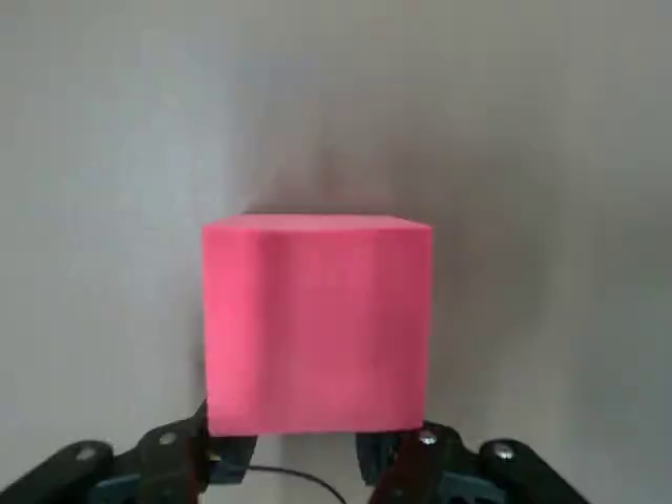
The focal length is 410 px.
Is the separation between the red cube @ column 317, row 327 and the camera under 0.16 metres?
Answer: Yes.
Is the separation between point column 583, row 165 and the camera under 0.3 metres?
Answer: Yes.
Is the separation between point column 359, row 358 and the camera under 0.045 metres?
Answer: No.
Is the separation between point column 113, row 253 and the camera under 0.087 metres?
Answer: No.
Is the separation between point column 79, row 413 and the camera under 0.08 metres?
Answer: No.
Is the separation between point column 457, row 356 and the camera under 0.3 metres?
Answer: Yes.
